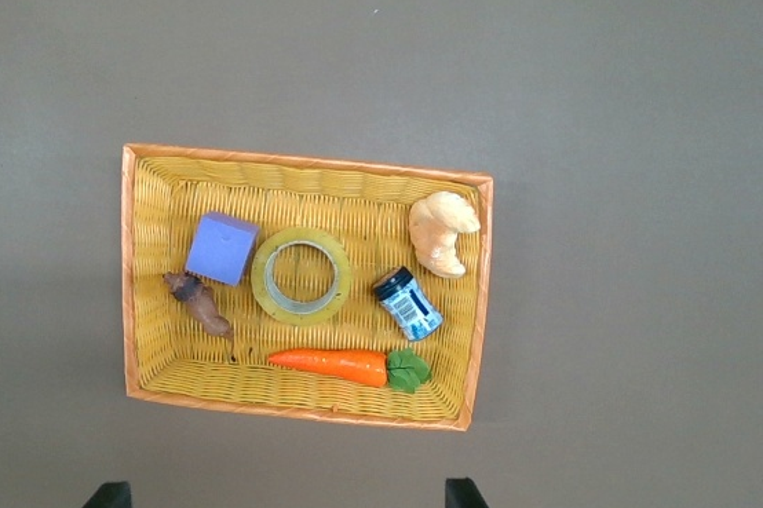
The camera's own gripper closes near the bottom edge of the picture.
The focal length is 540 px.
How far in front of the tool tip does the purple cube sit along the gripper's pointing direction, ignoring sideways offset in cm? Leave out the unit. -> 41.7
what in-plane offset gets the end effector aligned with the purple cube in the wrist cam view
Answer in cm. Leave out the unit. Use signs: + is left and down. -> 9.5, -6.5
